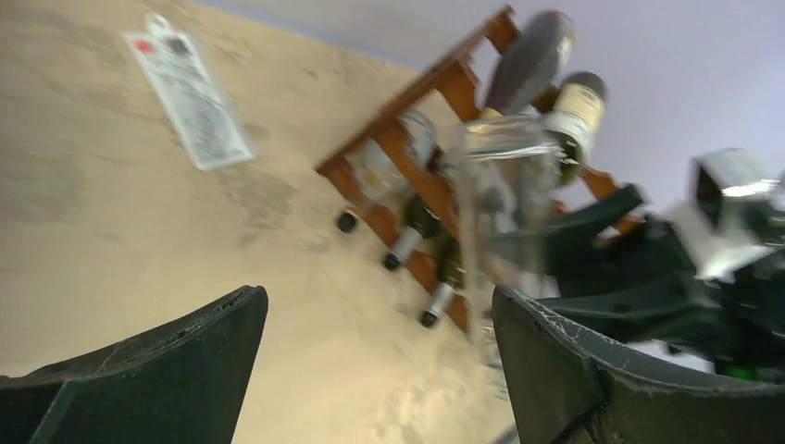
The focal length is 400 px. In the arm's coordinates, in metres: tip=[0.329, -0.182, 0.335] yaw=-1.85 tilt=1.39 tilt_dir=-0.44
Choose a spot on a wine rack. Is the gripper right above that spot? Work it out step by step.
Wine rack: at (448, 78)
Going straight down, the gripper lands at: (154, 378)
Error right in the image ≈ 0.137 m
Error up in the image ≈ 0.274 m
Image right, in the arm's axes = (cos(yaw), sin(yaw)) = (cos(-1.85), sin(-1.85)) = (-0.276, -0.961)
Image up, in the arm's axes = (-sin(yaw), cos(yaw)) = (0.961, -0.276)
Move = error right · image right + error up · image up = 0.137 · (-0.276, -0.961) + 0.274 · (0.961, -0.276) = (0.226, -0.207) m
Target = tip + move = (0.329, -0.182) + (0.226, -0.207) = (0.555, -0.389) m
Distance to move = √(0.226² + (-0.207)²) = 0.306 m
Lined up (within 0.02 m)? 0.306 ≥ 0.02, so no
